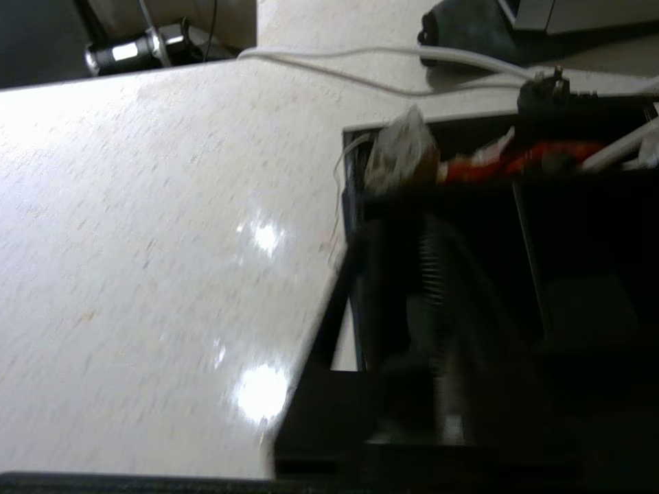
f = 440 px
Input: Please estimate how far point 78,187 lies from the tea bag seen at 401,154. Report lengths in centimetres.
Output: 27.9
Input: the depth at the tea bag seen at 401,154 (centimetres)?
Output: 21.3
Input: i need the depth for point 206,238
Report lengths in centimetres.
Output: 31.7
Input: What depth would a depth sensor at the camera report for point 78,187 (centimetres)?
Output: 36.7
Input: Along the viewing direction, how far away is point 272,268 (centimetres)?
Output: 29.5
Input: What's the camera's distance to point 88,411 (centimetres)?
Output: 26.2
Input: What's the z-distance of point 87,420 from the camera (centimetres)?
Output: 25.9
